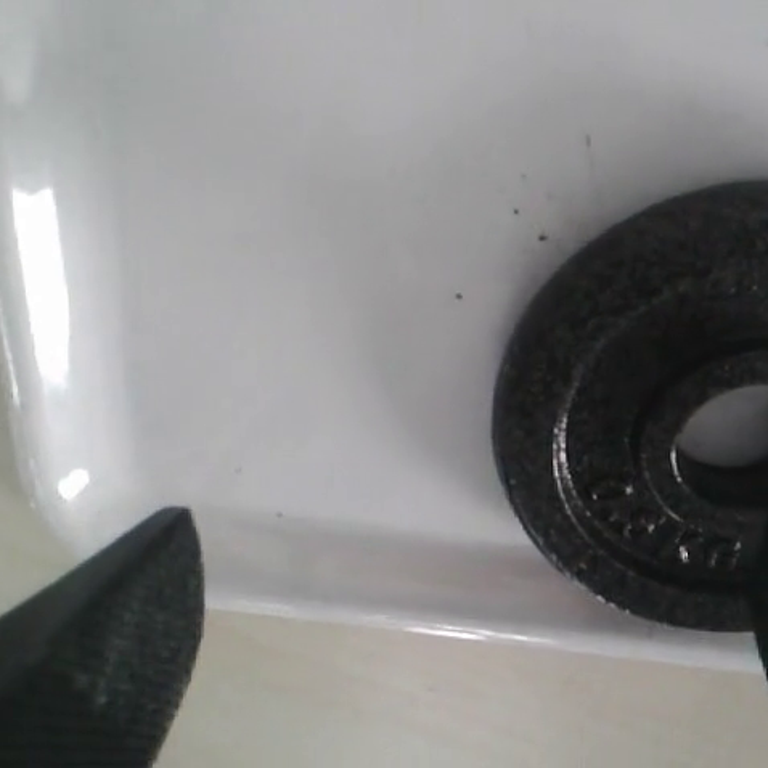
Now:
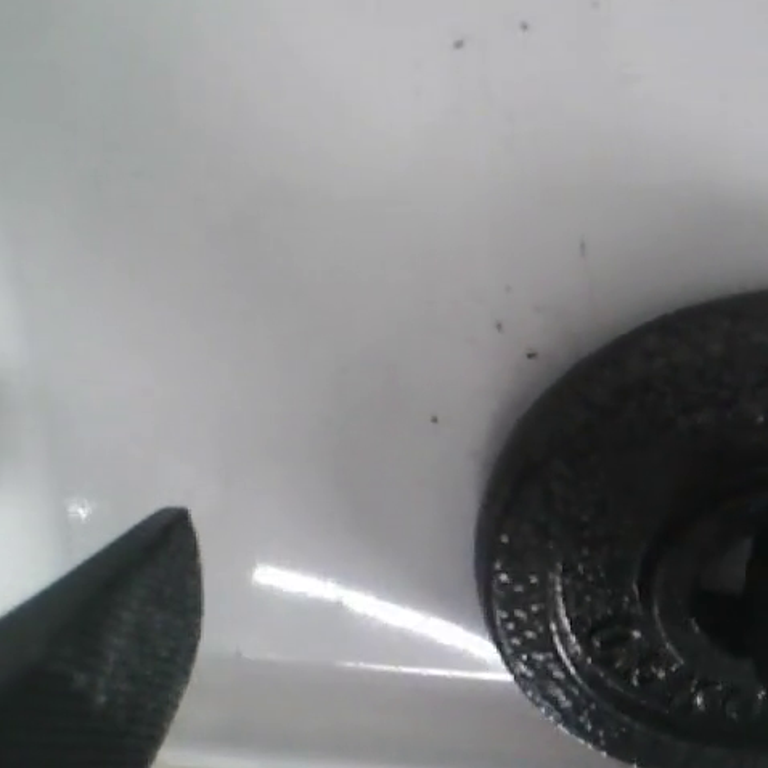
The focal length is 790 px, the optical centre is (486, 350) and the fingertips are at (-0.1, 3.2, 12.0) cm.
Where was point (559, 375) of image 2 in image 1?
[567, 257]
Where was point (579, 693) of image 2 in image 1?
[579, 541]
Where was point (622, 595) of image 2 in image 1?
[616, 454]
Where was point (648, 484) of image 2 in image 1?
[641, 347]
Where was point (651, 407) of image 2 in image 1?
[641, 277]
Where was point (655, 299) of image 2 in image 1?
[649, 187]
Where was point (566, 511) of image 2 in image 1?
[568, 373]
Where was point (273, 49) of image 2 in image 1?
out of view
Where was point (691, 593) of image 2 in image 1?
[675, 447]
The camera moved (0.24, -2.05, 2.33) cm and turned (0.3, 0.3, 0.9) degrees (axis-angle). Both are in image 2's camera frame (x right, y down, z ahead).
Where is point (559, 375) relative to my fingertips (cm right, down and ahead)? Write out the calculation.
In image 1: (567, 257)
Lens distortion: small
Without the rotation = (567, 257) rotated by (-0.3, -0.3, -0.9) degrees = (561, 260)
Disparity in y = 260 - 375 = -115 px
Pixels from centre = 260 - 350 = -90 px
Depth = (focal length * move down - pixels from centre * move ahead) / disparity = (790 * (-2.05) - (-90) * 2.33) / (-115) = (-1619.5 - (-209.7)) / (-115) = -1409.8 / (-115) = 12.3 cm
Right of the camera = (x - centre x) * depth / focal length = (559 - 486) * 12.3 / 790 = 1.1 cm
Down from the camera = (y - centre y) * depth / focal length = (375 - 350) * 12.3 / 790 = 0.4 cm
Offset = (right, down, depth) - fingertips = (1.1, 0.4, 12.3) - (-0.1, 3.2, 12.0) = (1.2, -2.8, 0.3) cm
Would the fingertips close on that exact spot? no
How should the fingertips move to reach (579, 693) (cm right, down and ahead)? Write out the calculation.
In image 1: (579, 541)
Lens distortion: small
Without the rotation = (579, 541) rotated by (-0.3, -0.3, -0.9) degrees = (578, 544)
Disparity in y = 544 - 693 = -149 px
Pixels from centre = 544 - 350 = 194 px
Depth = (focal length * move down - pixels from centre * move ahead) / disparity = (790 * (-2.05) - 194 * 2.33) / (-149) = (-1619.5 - 452.02) / (-149) = -2071.52 / (-149) = 13.9 cm
Right of the camera = (x - centre x) * depth / focal length = (579 - 486) * 13.9 / 790 = 1.6 cm
Down from the camera = (y - centre y) * depth / focal length = (693 - 350) * 13.9 / 790 = 6.0 cm
Offset = (right, down, depth) - fingertips = (1.6, 6.0, 13.9) - (-0.1, 3.2, 12.0) = (1.7, 2.8, 1.9) cm
Would the fingertips close on that exact spot? no
